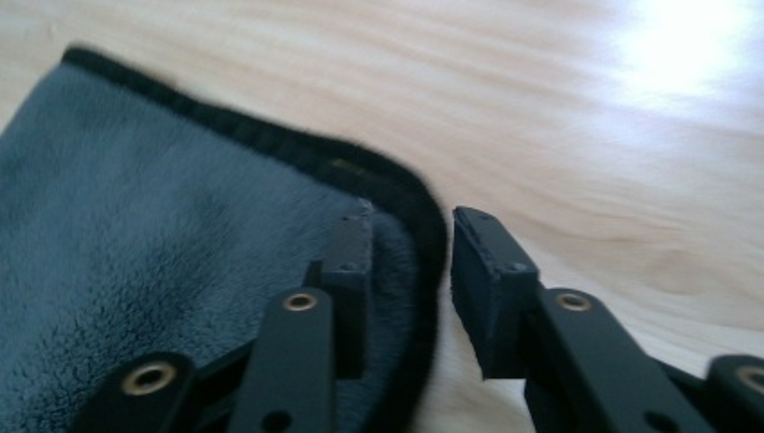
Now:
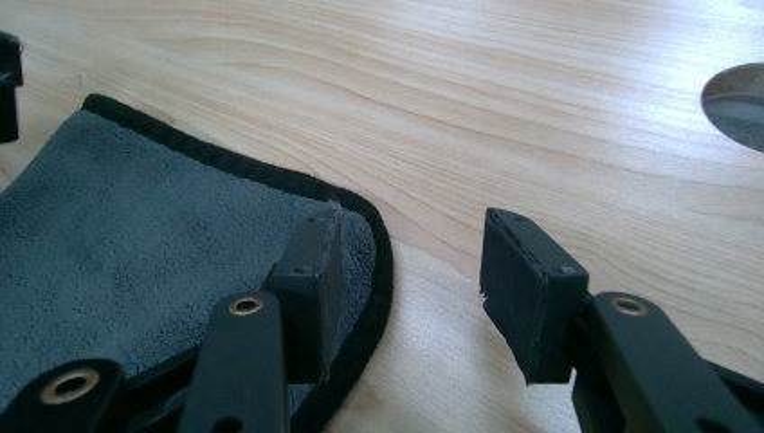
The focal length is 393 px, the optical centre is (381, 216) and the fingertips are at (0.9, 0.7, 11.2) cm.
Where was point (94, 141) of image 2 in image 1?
[80, 105]
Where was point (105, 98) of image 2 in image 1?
[87, 51]
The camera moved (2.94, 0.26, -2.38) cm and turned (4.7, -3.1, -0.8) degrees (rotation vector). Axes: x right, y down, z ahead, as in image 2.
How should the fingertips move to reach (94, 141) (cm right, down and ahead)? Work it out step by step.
In image 1: (80, 105)
Lens distortion: small
Corrected for the turn = (80, 105) rotated by (-4.7, 3.1, 0.8) degrees = (119, 139)
Parallax in x = 119 - 94 = 25 px
Pixels from centre = 119 - 381 = -262 px
Depth = (focal length × move right - pixels from centre × move ahead) / parallax = (393 × 2.94 - (-262) × (-2.38)) / 25 = (1155.42 - 623.56) / 25 = 531.86 / 25 = 21.3 cm
Right of the camera ≈ -15.7 cm
Down from the camera ≈ -4.1 cm
From the fingertips = (right, down, depth) - fingertips = (-15.7, -4.1, 21.3) - (0.9, 0.7, 11.2) = (-16.6, -4.8, 10.1) cm
Would closing now pinch that exact spot? no
